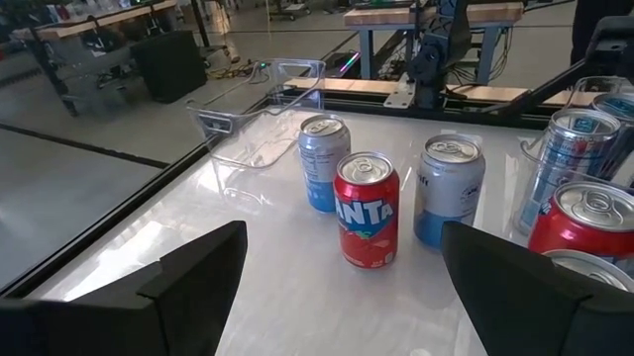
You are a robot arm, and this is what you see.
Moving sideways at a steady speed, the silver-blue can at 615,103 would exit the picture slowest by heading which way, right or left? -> left
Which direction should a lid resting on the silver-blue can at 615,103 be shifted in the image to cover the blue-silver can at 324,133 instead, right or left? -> left
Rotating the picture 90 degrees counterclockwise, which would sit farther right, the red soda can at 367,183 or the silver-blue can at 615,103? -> the red soda can
